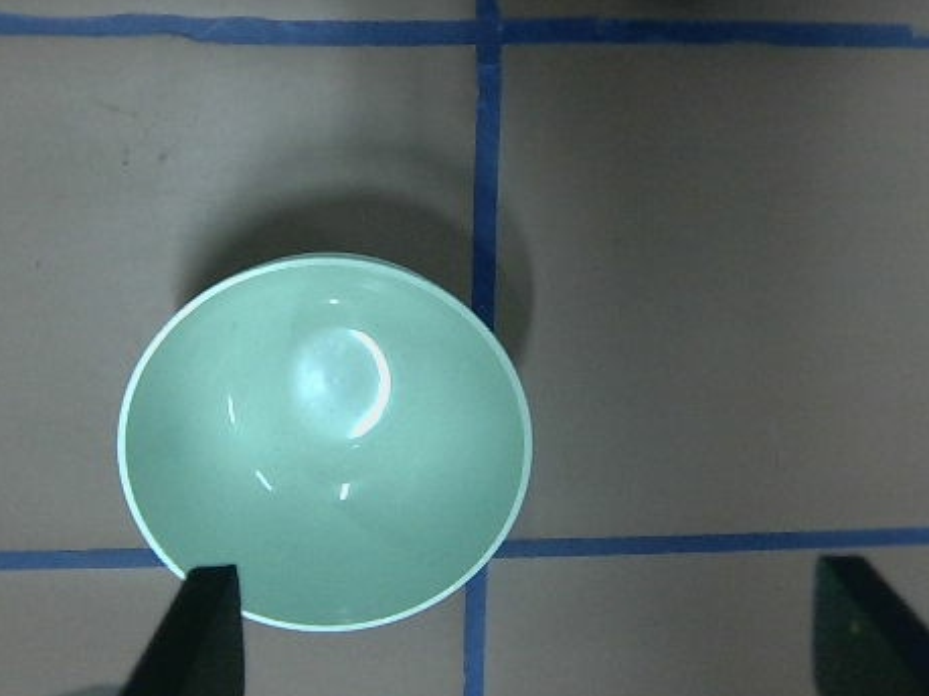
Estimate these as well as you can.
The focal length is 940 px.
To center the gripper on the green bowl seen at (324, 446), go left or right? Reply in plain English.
Looks like left.
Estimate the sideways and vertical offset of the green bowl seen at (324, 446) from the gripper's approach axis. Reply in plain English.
Move 65 millimeters left and 50 millimeters down.
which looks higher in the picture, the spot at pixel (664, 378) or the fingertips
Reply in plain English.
In the picture, the spot at pixel (664, 378) appears higher than the fingertips.
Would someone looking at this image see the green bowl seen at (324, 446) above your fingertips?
Yes.
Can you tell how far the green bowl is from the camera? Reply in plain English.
That's 383 millimeters.
